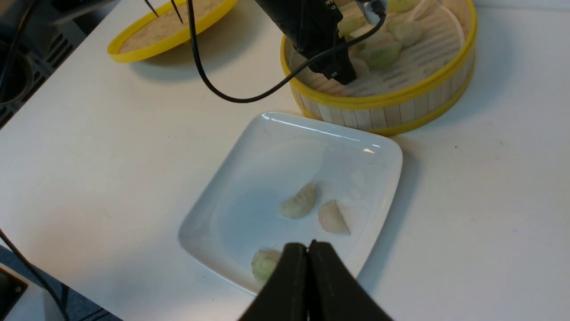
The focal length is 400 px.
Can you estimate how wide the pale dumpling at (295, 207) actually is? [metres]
0.028 metres

